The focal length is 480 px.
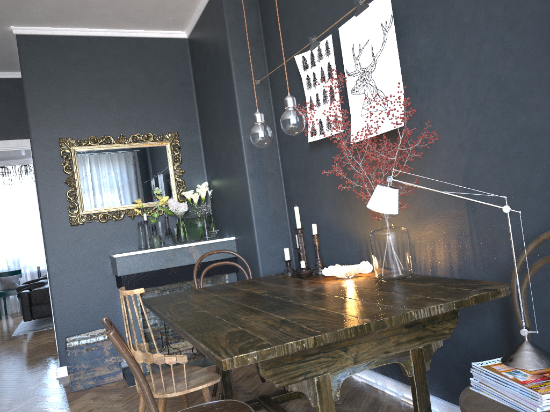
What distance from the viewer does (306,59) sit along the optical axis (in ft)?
9.77

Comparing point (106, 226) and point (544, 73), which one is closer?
point (544, 73)

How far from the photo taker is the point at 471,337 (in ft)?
6.98

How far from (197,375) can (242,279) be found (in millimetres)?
1758

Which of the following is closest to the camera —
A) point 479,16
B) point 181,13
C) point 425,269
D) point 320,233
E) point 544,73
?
point 544,73

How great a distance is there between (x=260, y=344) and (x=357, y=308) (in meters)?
0.45

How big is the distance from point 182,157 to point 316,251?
7.39ft

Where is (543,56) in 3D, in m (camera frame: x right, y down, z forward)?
(0.93, -0.55, 1.66)

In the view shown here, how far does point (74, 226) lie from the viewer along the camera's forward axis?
13.6 ft

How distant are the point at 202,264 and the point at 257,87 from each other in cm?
151

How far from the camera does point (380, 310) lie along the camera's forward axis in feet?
5.18

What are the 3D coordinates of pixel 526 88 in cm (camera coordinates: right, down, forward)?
(91, -45, 173)

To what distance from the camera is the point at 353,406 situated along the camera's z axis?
2602 millimetres

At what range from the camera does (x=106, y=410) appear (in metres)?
3.08

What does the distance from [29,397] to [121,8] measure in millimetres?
3176

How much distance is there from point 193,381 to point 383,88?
1673 millimetres

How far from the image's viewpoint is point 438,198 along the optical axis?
2213mm

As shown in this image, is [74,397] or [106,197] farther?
[106,197]

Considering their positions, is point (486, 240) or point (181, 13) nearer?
point (486, 240)

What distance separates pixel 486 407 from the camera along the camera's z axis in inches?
54.2

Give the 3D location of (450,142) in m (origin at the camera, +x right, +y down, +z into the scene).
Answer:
(0.78, -0.31, 2.10)

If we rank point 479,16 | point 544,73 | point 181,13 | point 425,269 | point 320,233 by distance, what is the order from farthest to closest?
point 181,13, point 320,233, point 425,269, point 479,16, point 544,73

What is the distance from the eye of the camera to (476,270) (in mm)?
2057
